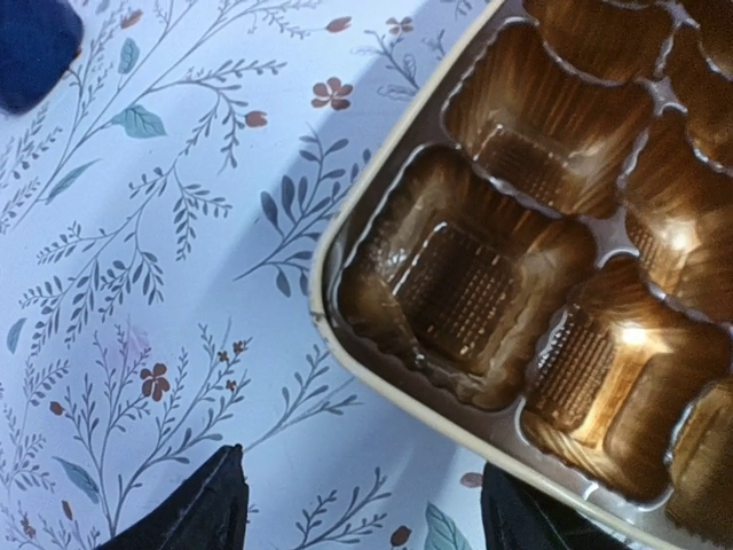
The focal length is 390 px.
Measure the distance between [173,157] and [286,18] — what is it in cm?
8.1

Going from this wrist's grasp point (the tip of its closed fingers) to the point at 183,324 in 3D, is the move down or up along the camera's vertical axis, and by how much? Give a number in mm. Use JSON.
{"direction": "up", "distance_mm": 32}

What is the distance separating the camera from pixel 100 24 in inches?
6.86

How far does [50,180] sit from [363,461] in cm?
19.7

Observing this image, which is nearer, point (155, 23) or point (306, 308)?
point (306, 308)

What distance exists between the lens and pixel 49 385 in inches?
5.25

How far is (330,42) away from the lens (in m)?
0.145

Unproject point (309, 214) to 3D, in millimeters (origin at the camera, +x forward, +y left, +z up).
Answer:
(132, 18, 19)

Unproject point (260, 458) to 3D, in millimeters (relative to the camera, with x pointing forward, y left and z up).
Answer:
(119, 35, -64)

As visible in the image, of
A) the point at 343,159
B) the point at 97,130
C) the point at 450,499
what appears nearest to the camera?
the point at 450,499

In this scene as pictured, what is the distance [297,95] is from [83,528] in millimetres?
215

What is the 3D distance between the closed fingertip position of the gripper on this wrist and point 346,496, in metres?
0.030

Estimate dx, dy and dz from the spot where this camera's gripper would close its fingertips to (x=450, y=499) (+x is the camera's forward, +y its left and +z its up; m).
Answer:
(0.016, -0.028, -0.022)

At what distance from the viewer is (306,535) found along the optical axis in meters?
0.112

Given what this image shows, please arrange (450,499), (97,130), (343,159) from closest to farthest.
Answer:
1. (450,499)
2. (343,159)
3. (97,130)

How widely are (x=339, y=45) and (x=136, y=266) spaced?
12.2 cm

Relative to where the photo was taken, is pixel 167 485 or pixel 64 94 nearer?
pixel 167 485

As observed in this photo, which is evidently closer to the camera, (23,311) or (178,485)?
(178,485)

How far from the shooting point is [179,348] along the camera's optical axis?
12.9cm

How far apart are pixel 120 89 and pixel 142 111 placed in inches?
1.07

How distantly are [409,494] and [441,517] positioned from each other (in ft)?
0.045

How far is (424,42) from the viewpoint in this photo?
14.0 centimetres

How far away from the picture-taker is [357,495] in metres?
0.113

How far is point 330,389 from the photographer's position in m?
0.121

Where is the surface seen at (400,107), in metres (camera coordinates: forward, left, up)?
(0.136, -0.014, 0.060)

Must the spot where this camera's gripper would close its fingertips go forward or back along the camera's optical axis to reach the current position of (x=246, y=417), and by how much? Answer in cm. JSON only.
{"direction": "forward", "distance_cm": 2.8}

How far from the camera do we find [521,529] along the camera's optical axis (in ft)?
0.214
